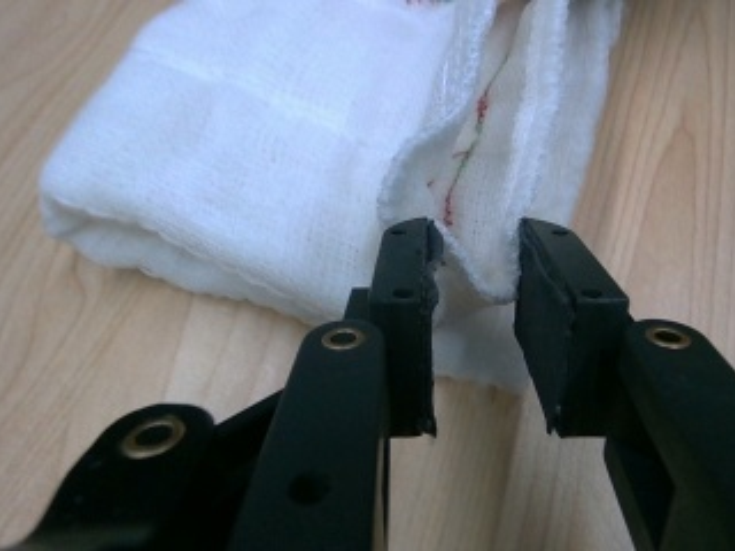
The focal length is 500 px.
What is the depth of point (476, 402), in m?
0.12
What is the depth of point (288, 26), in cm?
14.0
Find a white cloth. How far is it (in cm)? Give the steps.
Location: (292, 122)
Edge pixels: (117, 69), (572, 199)
Size in the image = sqrt((572 - 117)^2 + (199 - 69)^2) = 473 px
Physical size: about 12.8 cm
Distance from the camera = focal length * physical size / size in the image = 500 * 12.8 / 473 = 13.5 cm
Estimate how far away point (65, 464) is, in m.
0.12
